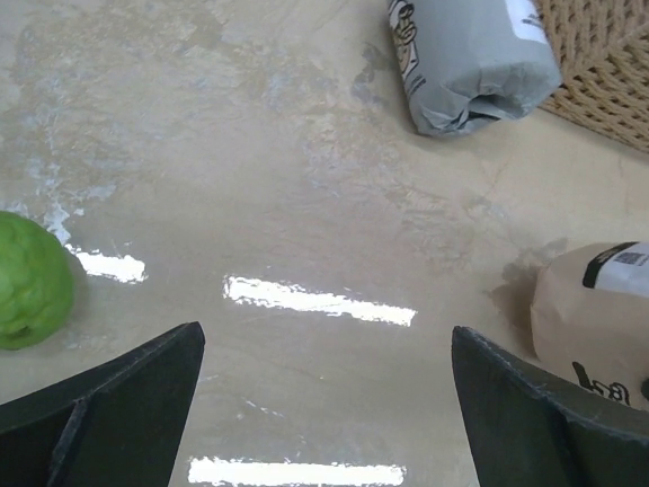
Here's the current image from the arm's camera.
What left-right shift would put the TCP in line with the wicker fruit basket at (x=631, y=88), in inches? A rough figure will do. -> Something like 11 in to the right.
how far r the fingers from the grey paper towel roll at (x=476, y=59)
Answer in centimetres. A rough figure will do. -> Around 24 cm to the grey paper towel roll at (x=476, y=59).
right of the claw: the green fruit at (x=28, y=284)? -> no
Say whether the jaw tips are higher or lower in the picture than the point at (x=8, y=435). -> The jaw tips are higher in the picture.
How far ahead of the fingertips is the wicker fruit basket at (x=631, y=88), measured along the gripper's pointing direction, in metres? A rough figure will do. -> Roughly 0.30 m ahead of the tips.
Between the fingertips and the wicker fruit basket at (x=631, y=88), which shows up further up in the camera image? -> In the camera image, the wicker fruit basket at (x=631, y=88) appears further up.
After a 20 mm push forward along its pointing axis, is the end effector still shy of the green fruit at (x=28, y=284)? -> yes
